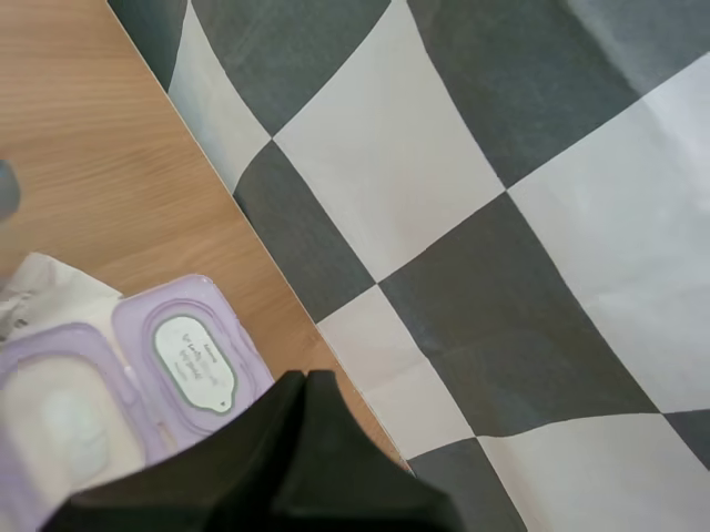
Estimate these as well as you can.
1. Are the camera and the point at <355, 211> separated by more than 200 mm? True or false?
True.
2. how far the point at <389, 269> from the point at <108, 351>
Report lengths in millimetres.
213 mm.
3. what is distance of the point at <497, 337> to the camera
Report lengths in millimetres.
306 mm.
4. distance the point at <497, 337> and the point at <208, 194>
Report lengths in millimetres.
287 mm.
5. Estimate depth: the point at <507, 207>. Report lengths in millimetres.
261 mm.
